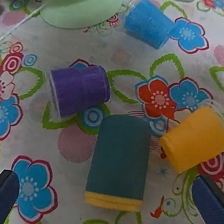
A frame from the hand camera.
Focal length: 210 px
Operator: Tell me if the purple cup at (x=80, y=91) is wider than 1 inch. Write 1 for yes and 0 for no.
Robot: 1
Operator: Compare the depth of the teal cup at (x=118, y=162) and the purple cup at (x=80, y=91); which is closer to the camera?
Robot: teal cup
